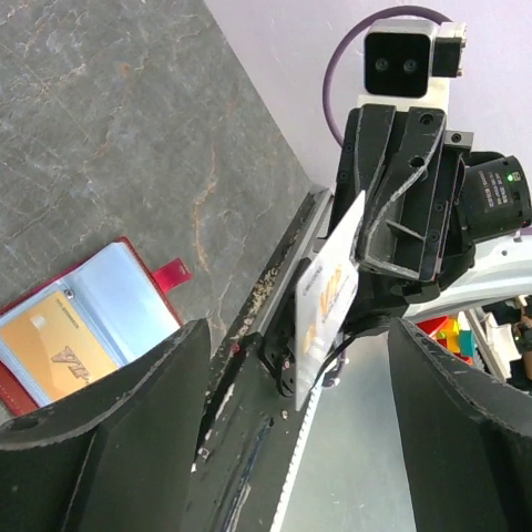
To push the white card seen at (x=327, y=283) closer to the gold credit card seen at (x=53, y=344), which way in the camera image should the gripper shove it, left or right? left
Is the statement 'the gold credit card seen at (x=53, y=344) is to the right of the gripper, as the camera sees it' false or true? false
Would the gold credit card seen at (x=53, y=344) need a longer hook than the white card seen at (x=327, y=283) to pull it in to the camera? yes
